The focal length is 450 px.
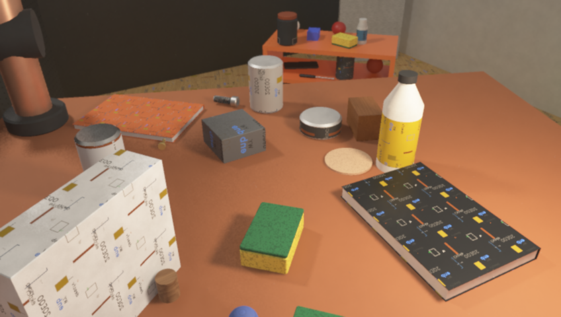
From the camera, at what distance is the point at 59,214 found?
1.411 feet

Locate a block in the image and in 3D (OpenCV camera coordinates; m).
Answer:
(364, 118), at (0.160, -0.076, 0.856)

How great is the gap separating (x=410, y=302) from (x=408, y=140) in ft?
0.950

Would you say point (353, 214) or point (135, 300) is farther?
point (353, 214)

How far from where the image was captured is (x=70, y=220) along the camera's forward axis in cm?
42.2

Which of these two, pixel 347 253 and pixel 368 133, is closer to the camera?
pixel 347 253

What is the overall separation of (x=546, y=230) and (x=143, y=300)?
1.879 ft

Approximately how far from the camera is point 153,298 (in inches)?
22.04

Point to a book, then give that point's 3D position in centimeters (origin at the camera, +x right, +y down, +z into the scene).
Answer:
(438,229), at (22.3, 10.0, 63.3)

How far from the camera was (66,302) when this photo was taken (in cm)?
42.6

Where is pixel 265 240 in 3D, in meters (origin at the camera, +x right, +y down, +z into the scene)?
(-0.020, 0.109, 0.596)

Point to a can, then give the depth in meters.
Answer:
(320, 123), 0.874 meters

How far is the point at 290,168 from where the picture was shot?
80.3cm

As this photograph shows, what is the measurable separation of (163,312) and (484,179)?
0.564 meters

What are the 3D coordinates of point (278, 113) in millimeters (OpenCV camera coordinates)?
(-5, -98, 986)

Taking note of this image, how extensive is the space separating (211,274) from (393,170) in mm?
367

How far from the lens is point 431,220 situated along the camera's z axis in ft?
2.131

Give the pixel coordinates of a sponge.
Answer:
(272, 238)

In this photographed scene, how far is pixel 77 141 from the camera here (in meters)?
0.653

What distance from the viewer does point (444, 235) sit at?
622mm
